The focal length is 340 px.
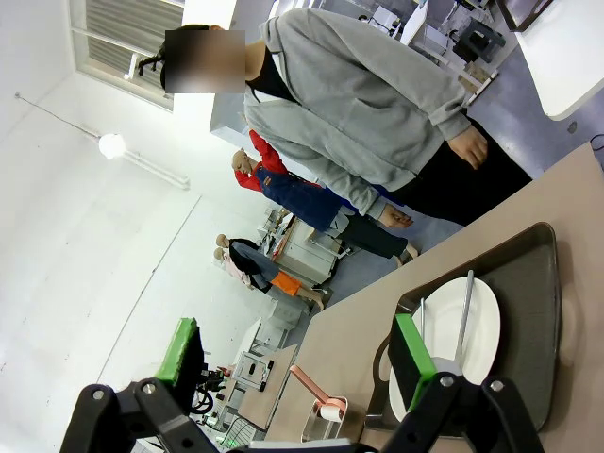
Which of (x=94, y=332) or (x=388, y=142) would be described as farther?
(x=94, y=332)

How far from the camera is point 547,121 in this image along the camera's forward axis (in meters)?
1.598

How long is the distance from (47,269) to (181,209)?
2316 millimetres

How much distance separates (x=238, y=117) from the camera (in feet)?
15.362

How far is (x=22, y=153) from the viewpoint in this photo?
11.627 ft

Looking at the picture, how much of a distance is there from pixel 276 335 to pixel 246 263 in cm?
147.1

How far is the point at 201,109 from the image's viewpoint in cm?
409.0

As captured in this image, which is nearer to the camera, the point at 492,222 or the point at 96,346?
the point at 492,222

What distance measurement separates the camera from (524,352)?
34.2 cm

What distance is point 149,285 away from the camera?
4.542 metres

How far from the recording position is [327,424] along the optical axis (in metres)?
0.726

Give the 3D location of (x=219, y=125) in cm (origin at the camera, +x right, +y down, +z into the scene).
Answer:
(-117.0, -148.3, 452.0)

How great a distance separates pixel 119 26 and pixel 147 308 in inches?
150.46

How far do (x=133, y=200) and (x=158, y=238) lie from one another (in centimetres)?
72.4

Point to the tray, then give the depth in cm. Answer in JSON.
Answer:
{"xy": [538, 312], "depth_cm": 35.2}

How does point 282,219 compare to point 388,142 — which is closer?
point 388,142

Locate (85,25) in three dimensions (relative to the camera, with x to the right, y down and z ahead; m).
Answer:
(-2.915, -2.774, 3.301)

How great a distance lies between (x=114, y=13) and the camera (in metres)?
3.141
